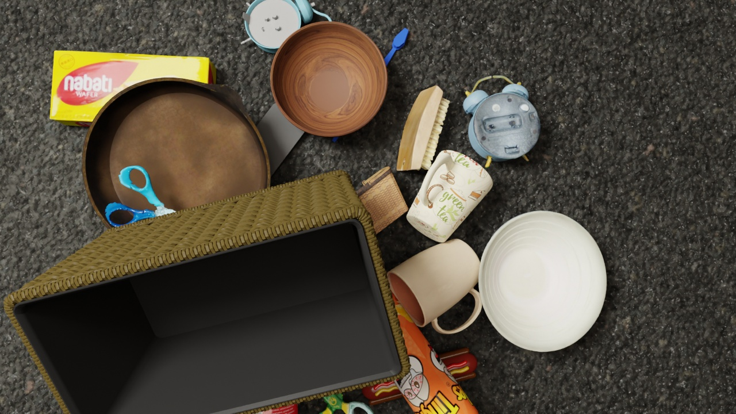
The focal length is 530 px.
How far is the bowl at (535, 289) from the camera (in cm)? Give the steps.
Edge pixels: (542, 211), (542, 352)
True size across the view ≈ 18.4 cm
Apparent size = 352 - 211 = 141 px
Depth = focal length * true size / apparent size = 530 * 18.4 / 141 = 69.2 cm
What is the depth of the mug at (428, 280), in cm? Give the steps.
Edge pixels: (451, 239), (451, 333)
True size across the view ≈ 12.0 cm
Apparent size = 333 - 239 = 94 px
Depth = focal length * true size / apparent size = 530 * 12.0 / 94 = 67.7 cm
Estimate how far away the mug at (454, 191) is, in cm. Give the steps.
Edge pixels: (473, 159), (423, 235)
True size across the view ≈ 11.3 cm
Apparent size = sqrt((473 - 423)^2 + (235 - 159)^2) = 91 px
Depth = focal length * true size / apparent size = 530 * 11.3 / 91 = 65.8 cm
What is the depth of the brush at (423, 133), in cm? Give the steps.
Edge pixels: (435, 85), (410, 170)
True size across the view ≈ 11.9 cm
Apparent size = sqrt((435 - 410)^2 + (170 - 85)^2) = 89 px
Depth = focal length * true size / apparent size = 530 * 11.9 / 89 = 70.9 cm
